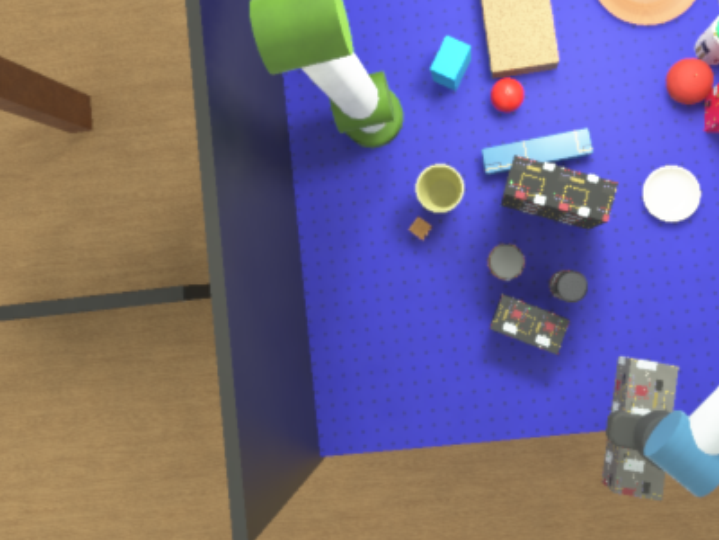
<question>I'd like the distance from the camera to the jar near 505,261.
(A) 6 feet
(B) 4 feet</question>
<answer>(B) 4 feet</answer>
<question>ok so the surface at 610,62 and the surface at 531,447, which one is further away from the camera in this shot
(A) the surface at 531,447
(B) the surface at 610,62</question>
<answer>(A) the surface at 531,447</answer>
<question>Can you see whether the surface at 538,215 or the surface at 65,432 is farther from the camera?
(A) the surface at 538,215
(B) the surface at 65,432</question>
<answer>(B) the surface at 65,432</answer>
